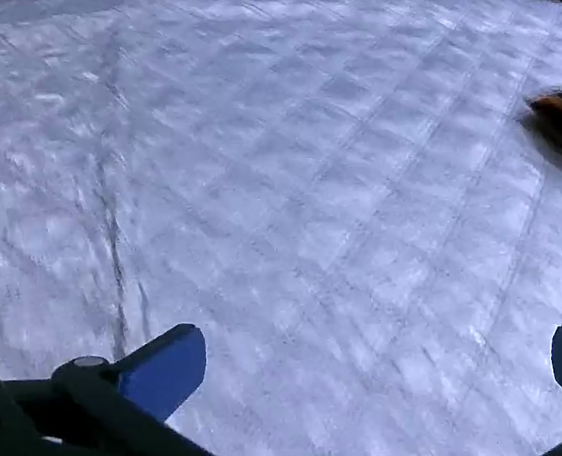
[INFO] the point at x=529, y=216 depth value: 37 cm.
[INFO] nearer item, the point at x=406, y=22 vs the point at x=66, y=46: The point at x=66, y=46.
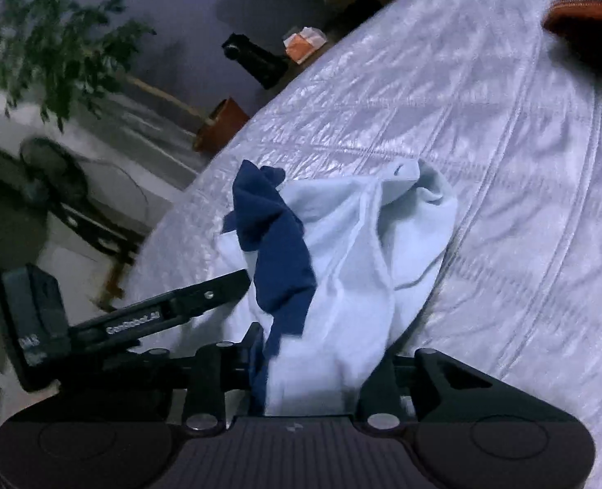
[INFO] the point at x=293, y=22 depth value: 102 cm.
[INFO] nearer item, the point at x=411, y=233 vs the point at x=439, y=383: The point at x=439, y=383.
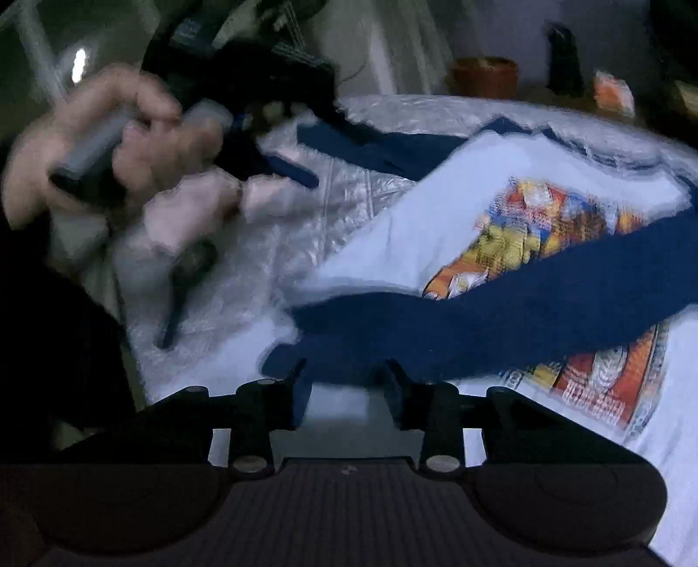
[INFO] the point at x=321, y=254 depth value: 31 cm.
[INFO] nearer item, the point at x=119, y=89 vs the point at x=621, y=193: The point at x=119, y=89.
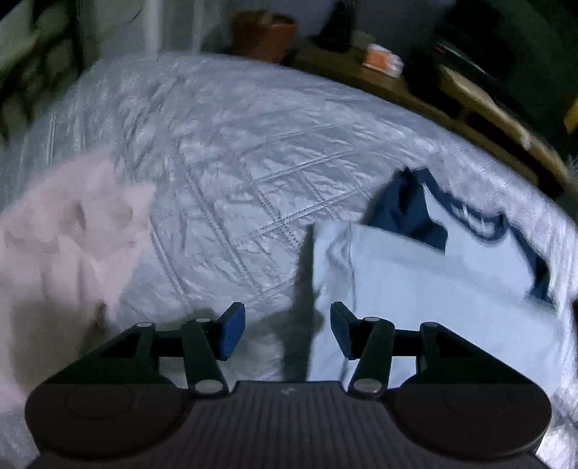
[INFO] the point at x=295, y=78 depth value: 37 cm.
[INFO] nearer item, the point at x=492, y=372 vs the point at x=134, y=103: The point at x=492, y=372.
